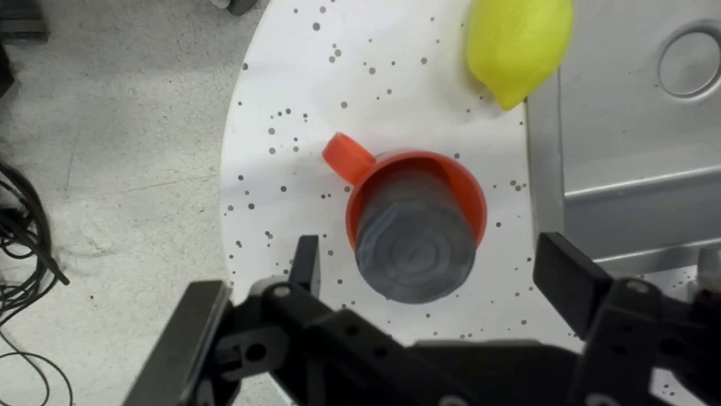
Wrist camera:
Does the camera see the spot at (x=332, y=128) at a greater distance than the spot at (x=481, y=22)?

Yes

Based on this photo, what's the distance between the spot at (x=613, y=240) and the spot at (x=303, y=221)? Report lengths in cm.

Approximately 17.3 centimetres.

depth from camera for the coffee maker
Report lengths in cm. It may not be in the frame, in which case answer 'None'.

None

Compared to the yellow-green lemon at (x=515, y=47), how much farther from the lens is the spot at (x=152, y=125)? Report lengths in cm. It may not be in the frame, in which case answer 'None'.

The spot at (x=152, y=125) is 62.2 centimetres farther back.

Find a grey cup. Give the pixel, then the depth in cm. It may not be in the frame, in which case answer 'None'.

(x=413, y=251), 14.4 centimetres

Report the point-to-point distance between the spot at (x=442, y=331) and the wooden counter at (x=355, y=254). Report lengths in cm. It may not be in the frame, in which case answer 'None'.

None

